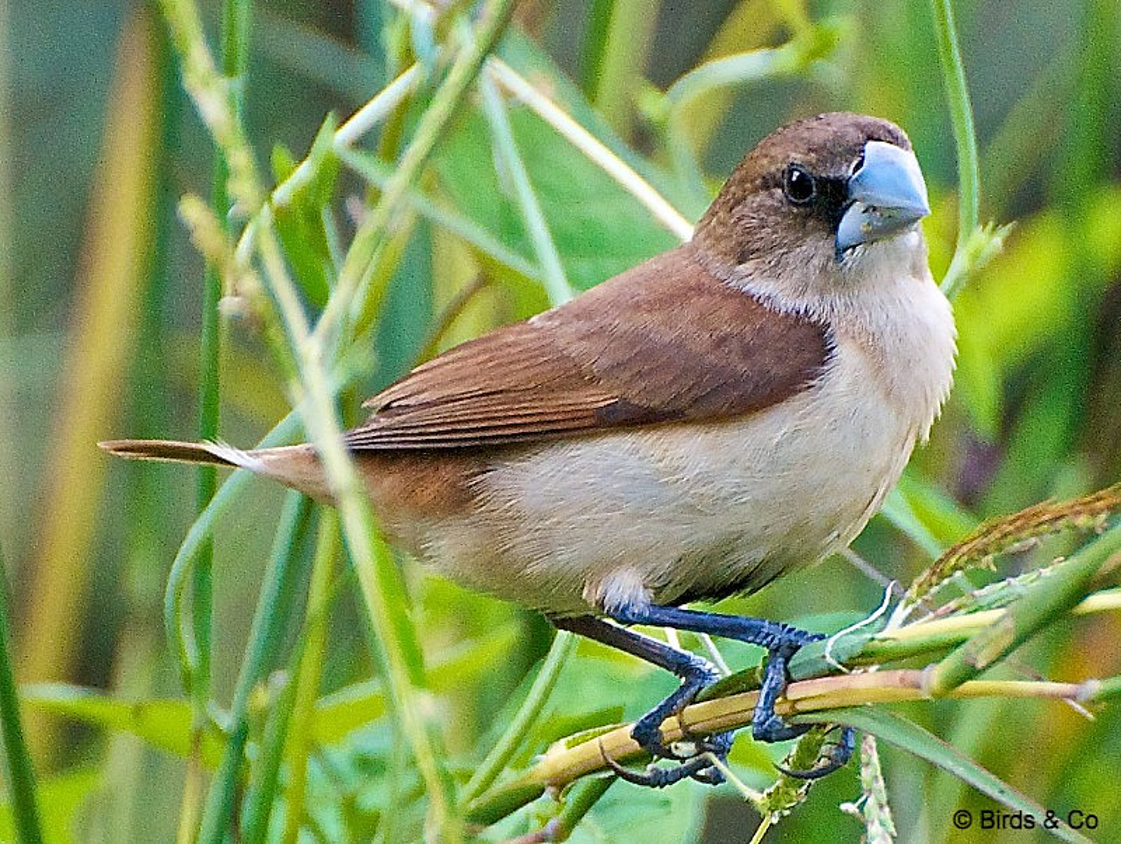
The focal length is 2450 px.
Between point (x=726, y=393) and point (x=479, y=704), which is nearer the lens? That's point (x=726, y=393).
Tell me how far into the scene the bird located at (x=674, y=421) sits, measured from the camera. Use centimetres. I'd estimate 30.1cm.
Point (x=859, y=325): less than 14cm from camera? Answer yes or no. no
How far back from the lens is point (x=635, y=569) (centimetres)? Its depth is about 29.6cm.
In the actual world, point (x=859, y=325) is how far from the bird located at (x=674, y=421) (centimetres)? Roughly 2.7cm.
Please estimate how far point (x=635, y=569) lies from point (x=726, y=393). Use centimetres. ~2.5cm
